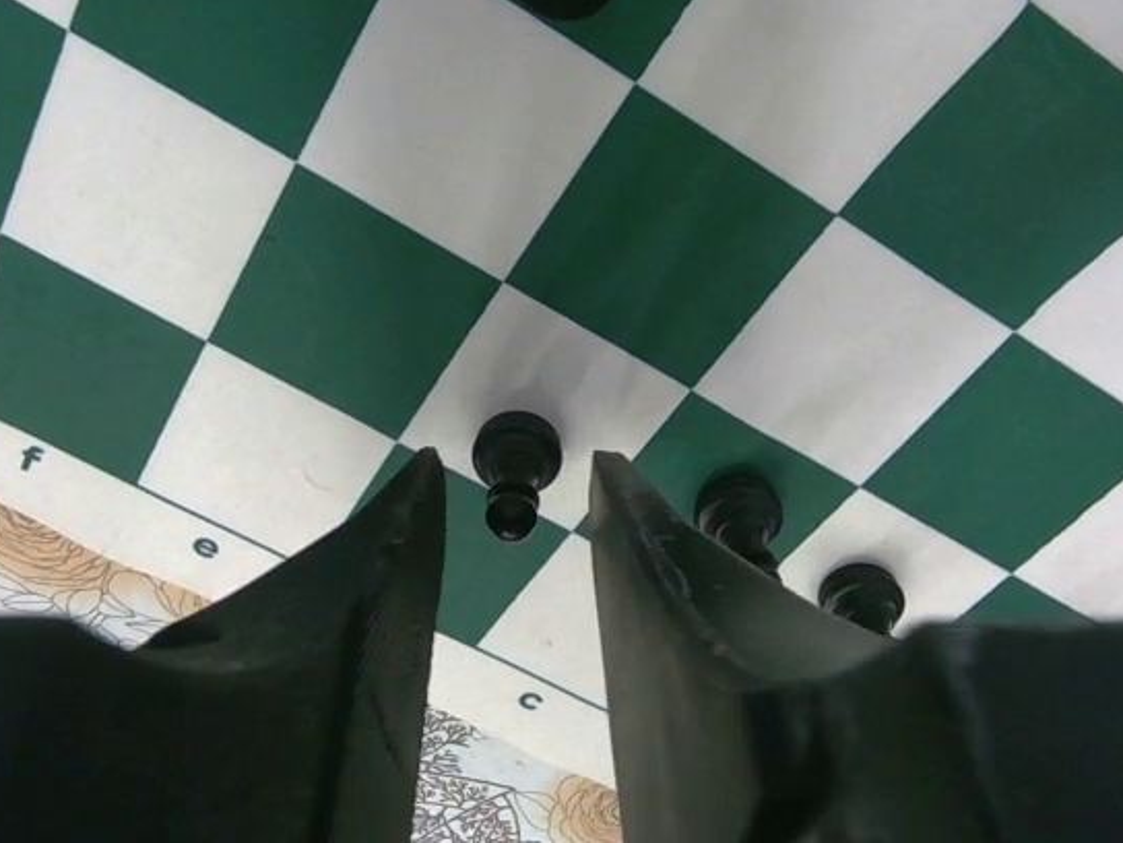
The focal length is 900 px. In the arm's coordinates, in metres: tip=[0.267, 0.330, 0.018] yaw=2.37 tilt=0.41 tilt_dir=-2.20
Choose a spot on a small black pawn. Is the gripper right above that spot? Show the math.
Small black pawn: at (519, 455)
Spot straight below the gripper: (519, 466)
Gap right in the picture ≈ 0.000 m
Gap up in the picture ≈ 0.000 m
Picture right, in the arm's axes = (cos(yaw), sin(yaw)) = (cos(2.37), sin(2.37)) = (-0.717, 0.697)
Picture up, in the arm's axes = (-sin(yaw), cos(yaw)) = (-0.697, -0.717)
Move = gap right * picture right + gap up * picture up = 0.000 * (-0.717, 0.697) + 0.000 * (-0.697, -0.717) = (0.000, 0.000) m
Target = tip + move = (0.267, 0.330) + (0.000, 0.000) = (0.267, 0.330) m
Length of the move = sqrt(0.000^2 + 0.000^2) = 0.000 m
Lined up (within 0.02 m)? 0.000 < 0.02, so yes
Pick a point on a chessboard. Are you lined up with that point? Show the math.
Chessboard: at (153, 203)
Spot straight below the gripper: (519, 466)
Gap right in the picture ≈ -0.058 m
Gap up in the picture ≈ 0.043 m
Picture right, in the arm's axes = (cos(yaw), sin(yaw)) = (cos(2.37), sin(2.37)) = (-0.717, 0.697)
Picture up, in the arm's axes = (-sin(yaw), cos(yaw)) = (-0.697, -0.717)
Move = gap right * picture right + gap up * picture up = -0.058 * (-0.717, 0.697) + 0.043 * (-0.697, -0.717) = (0.012, -0.071) m
Target = tip + move = (0.267, 0.330) + (0.012, -0.071) = (0.279, 0.259) m
Length of the move = sqrt(0.012^2 + (-0.071)^2) = 0.072 m
Lined up (within 0.02 m)? 0.072 >= 0.02, so no
